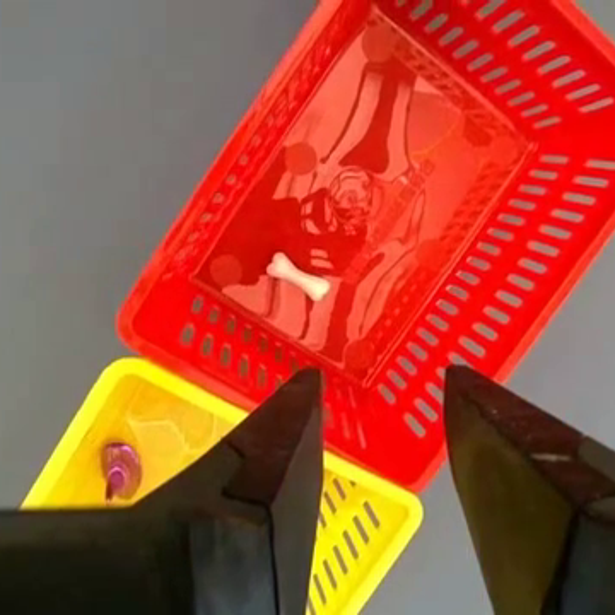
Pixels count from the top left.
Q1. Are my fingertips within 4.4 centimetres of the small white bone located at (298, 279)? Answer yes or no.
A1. No

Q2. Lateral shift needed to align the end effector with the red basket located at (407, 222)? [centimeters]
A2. 2.1 centimetres to the right

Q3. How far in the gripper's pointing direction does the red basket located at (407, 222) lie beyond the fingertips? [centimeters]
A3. 12.2 centimetres

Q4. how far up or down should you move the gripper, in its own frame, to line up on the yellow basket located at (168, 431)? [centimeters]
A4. 6.8 centimetres down

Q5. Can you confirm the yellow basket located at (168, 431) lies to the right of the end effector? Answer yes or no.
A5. No

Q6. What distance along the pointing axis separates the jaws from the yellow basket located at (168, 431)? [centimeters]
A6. 9.2 centimetres

